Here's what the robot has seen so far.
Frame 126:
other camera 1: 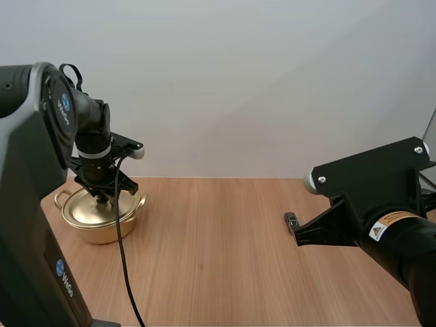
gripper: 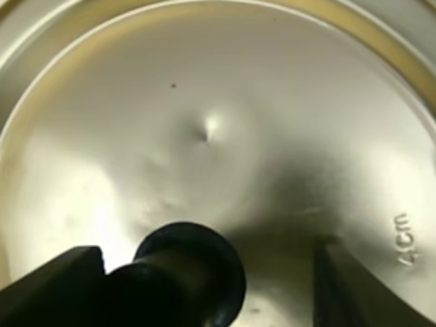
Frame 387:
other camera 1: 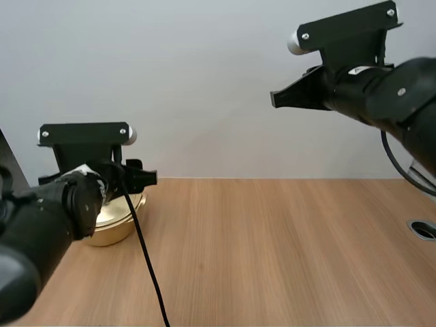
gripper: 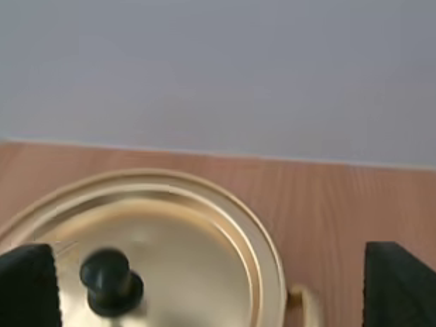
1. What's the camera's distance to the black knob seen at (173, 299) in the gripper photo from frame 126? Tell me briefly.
0.112 m.
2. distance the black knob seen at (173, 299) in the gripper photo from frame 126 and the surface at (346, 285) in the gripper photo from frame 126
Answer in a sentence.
That's roughly 0.035 m.
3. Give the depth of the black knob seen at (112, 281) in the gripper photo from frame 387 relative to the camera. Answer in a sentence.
That's 0.256 m.
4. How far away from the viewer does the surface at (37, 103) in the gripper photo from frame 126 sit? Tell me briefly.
Depth: 0.150 m.
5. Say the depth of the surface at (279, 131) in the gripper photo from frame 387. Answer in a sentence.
The camera is 0.446 m from the surface at (279, 131) in the gripper photo from frame 387.
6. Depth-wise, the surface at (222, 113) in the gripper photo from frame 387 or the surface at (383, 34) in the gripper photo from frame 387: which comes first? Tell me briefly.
the surface at (383, 34) in the gripper photo from frame 387
